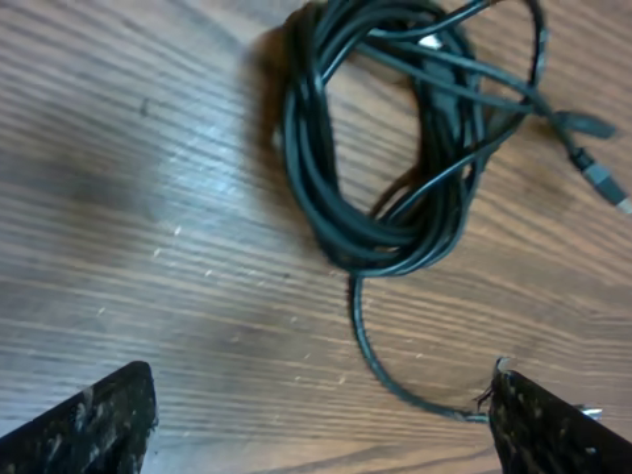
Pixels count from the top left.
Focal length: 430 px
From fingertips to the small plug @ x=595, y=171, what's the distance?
17.8 centimetres

